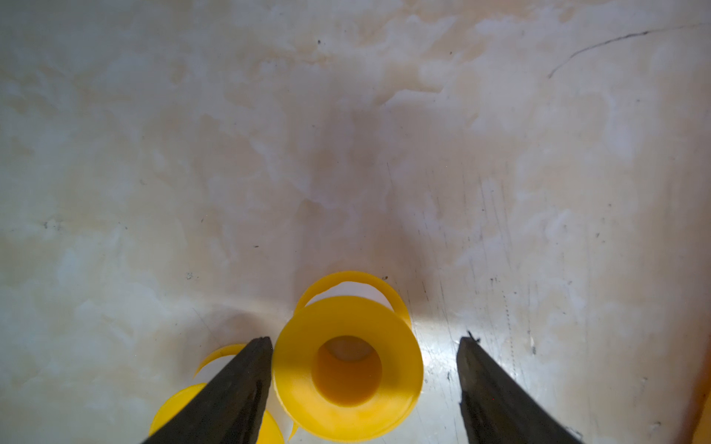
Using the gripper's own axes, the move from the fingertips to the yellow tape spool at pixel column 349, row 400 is 3 mm to the left, 15 mm down and 7 mm back.
